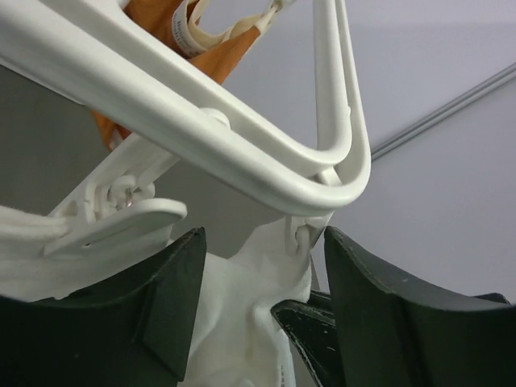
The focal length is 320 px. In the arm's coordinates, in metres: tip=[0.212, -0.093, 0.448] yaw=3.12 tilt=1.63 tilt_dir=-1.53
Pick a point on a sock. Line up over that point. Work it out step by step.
Sock: at (241, 307)
Spot straight below the gripper: below the image
Error right in the image ≈ 0.024 m
Error up in the image ≈ -0.014 m, ignoring height (the point only appears above the landing spot because of the viewpoint)
Image right, in the arm's axes = (cos(yaw), sin(yaw)) = (cos(3.12), sin(3.12)) = (-1.000, 0.022)
Image up, in the arm's axes = (-sin(yaw), cos(yaw)) = (-0.022, -1.000)
Move = error right × image right + error up × image up = 0.024 × (-1.000, 0.022) + (-0.014) × (-0.022, -1.000) = (-0.024, 0.015) m
New position = tip + move = (0.212, -0.093) + (-0.024, 0.015) = (0.188, -0.078) m
Distance to move = √((-0.024)² + 0.015²) = 0.028 m
Already lined up (within 0.02 m)? 0.028 ≥ 0.02, so no
